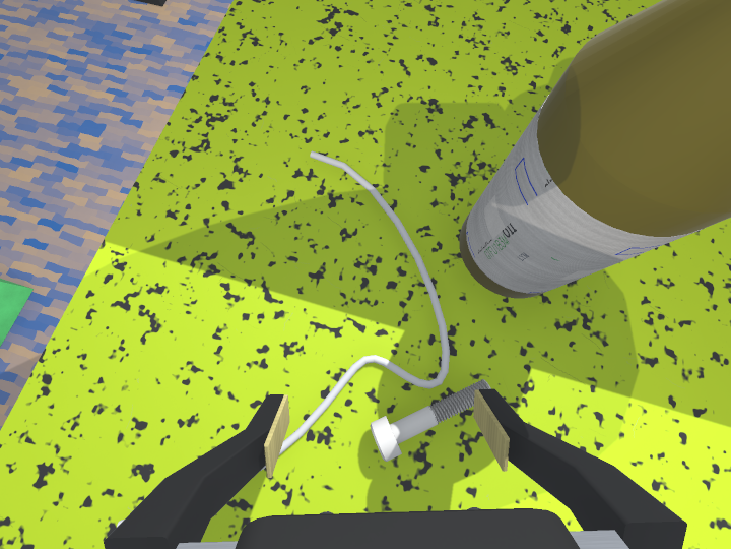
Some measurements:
pointing at the bottle: required horizontal and vertical move
Tell me briefly.
0.057 m to the right and 0.102 m up.
Please estimate how far the bolt lies ahead of the gripper tips along its pointing axis. Answer in a sentence.
That'd be 0.010 m.
would 0.07 m of forward travel leave the gripper short of the spot at <217, 351>
No
